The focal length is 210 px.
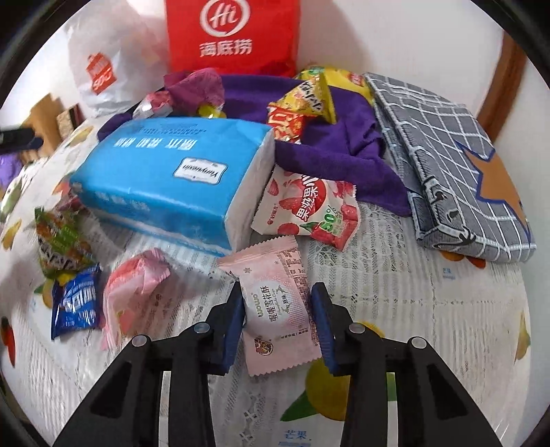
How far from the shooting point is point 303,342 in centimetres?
10.6

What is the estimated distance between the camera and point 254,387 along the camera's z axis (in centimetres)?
9.3

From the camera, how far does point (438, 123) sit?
0.242 meters

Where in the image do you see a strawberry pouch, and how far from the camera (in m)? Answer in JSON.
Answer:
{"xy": [306, 210], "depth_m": 0.136}

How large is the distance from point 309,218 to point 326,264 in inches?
1.31

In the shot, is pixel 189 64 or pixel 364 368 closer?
pixel 364 368

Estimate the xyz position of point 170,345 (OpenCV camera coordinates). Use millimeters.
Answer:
(-44, 45, 69)

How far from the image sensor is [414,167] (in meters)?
0.164

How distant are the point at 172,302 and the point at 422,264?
7.37 inches

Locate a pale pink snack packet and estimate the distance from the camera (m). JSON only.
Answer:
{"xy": [275, 306], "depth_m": 0.108}

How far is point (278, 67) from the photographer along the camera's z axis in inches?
10.20

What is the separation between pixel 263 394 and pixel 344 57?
50.8 cm

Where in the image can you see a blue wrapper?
(77, 303)

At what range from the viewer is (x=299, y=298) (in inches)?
4.39

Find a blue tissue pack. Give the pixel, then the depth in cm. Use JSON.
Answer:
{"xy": [172, 182], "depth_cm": 9.7}

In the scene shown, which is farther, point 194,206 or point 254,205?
point 254,205

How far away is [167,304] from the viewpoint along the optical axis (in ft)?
0.384

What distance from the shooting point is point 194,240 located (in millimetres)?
118

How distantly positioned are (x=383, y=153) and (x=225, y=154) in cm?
14.9

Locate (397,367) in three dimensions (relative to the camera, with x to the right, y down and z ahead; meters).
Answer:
(0.046, 0.052, 0.061)
